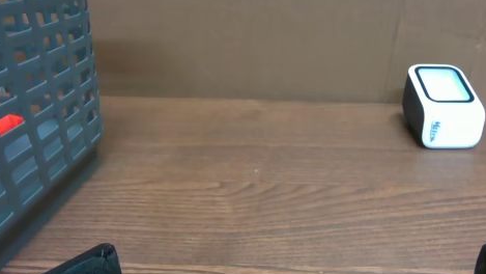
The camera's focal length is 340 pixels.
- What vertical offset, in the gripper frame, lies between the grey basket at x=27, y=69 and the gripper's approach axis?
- 0.007 m up
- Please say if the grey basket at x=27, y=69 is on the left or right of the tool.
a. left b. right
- a.
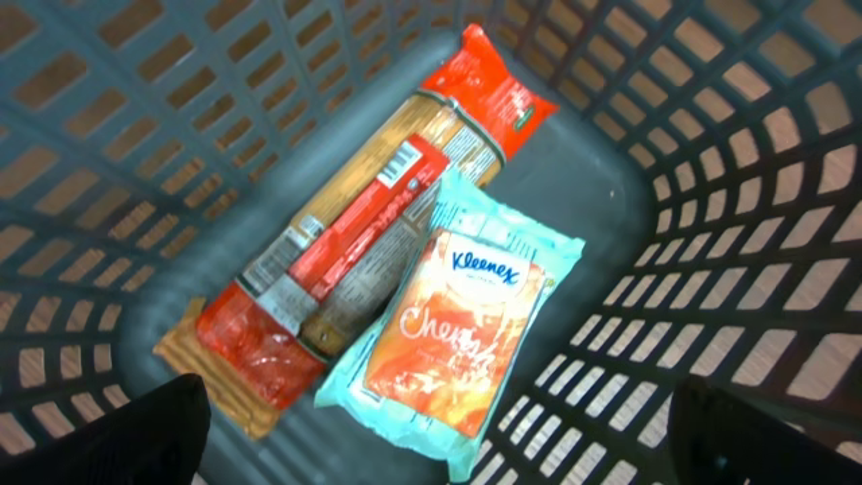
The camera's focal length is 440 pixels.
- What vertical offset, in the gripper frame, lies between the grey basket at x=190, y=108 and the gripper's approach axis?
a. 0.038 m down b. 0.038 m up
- b.
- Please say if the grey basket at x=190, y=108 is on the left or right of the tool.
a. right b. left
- b.
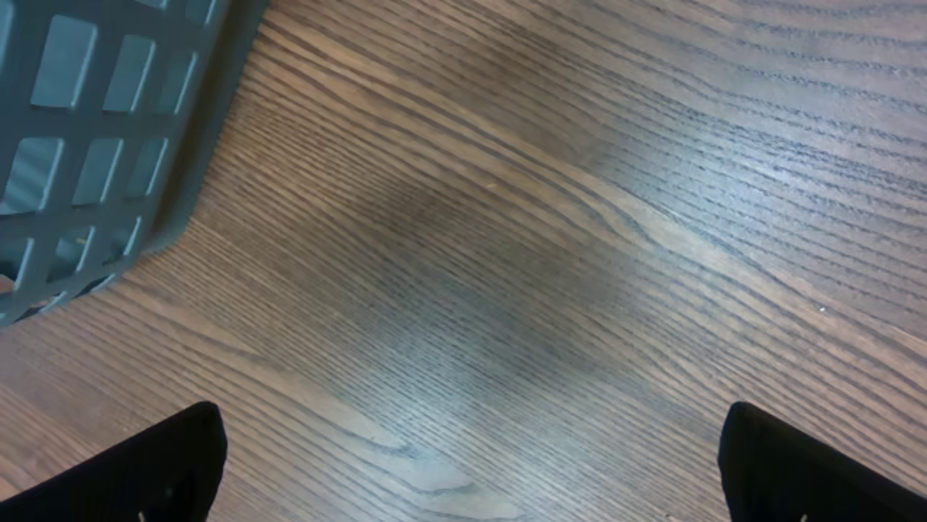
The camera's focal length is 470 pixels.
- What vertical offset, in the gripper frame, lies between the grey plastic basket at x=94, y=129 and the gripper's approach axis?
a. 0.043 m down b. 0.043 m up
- b.
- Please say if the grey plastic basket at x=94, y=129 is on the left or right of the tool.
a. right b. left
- b.
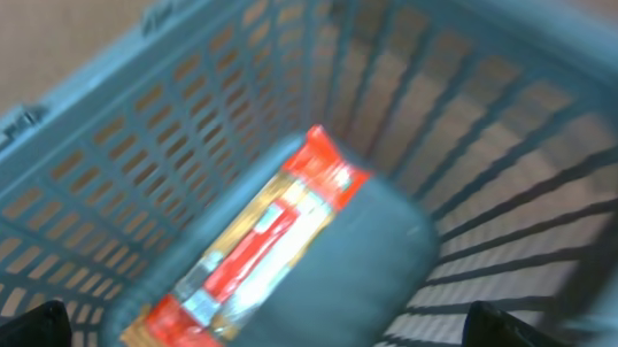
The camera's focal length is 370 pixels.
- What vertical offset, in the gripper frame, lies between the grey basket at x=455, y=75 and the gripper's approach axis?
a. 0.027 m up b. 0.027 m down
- a.
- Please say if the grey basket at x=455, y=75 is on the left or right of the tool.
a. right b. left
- a.
